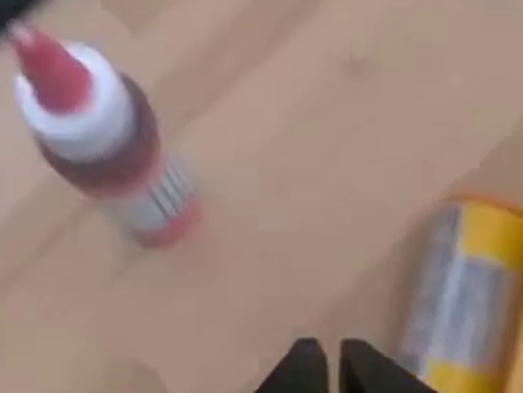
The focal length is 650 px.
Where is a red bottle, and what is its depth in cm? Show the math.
Position in the image: (85, 105)
Endpoints: (46, 158), (147, 105)
Size in the image = sqrt((147 - 46)**2 + (158 - 105)**2) = 114 px
Real size ~ 3.2 cm
Depth = focal length * real size / size in the image = 650 * 3.2 / 114 = 18.2 cm
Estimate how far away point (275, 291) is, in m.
0.248
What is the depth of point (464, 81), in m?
0.261
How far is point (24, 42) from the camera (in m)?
0.146
